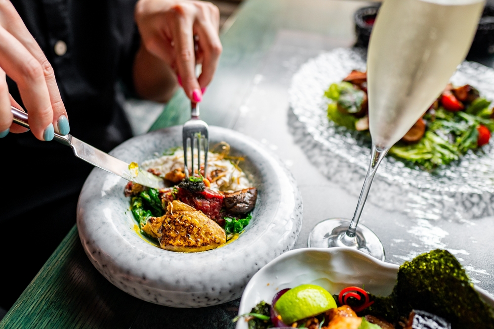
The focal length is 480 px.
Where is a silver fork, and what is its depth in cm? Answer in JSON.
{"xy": [194, 139], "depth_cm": 59.3}
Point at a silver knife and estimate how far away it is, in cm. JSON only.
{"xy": [99, 157], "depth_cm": 51.3}
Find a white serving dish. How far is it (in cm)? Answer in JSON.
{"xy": [185, 267], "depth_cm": 44.1}
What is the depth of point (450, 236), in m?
0.56
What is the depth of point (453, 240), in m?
0.56
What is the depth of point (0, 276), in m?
0.68
